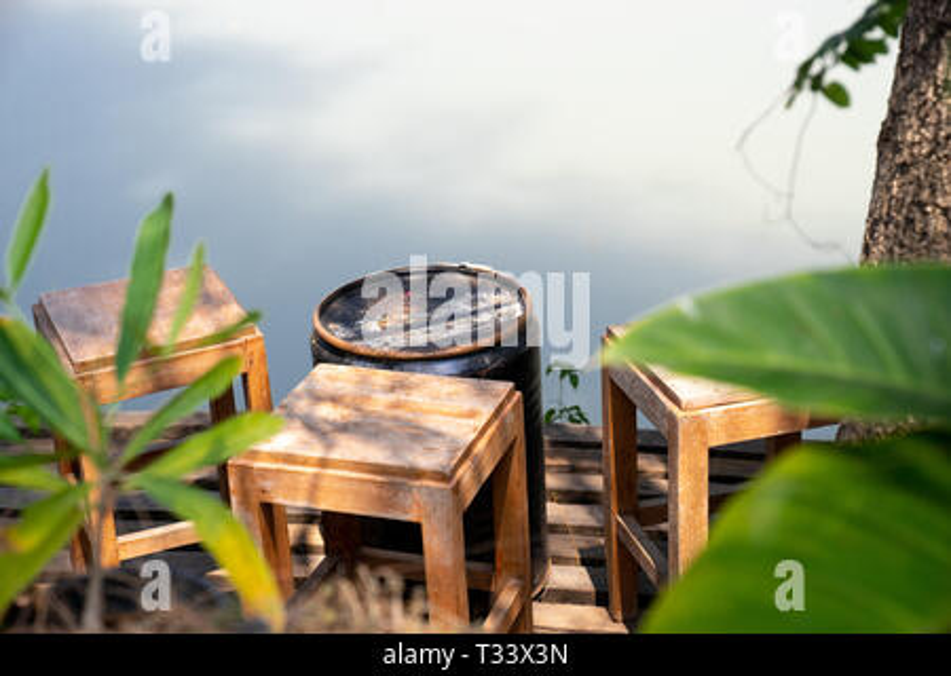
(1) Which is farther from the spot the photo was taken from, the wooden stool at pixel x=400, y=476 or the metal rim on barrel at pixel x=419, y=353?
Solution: the metal rim on barrel
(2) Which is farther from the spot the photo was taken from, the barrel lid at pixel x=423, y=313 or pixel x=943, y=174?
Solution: the barrel lid at pixel x=423, y=313
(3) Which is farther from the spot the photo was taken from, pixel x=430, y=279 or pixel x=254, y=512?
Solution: pixel x=430, y=279
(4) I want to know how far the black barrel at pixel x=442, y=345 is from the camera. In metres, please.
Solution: 4.10 m
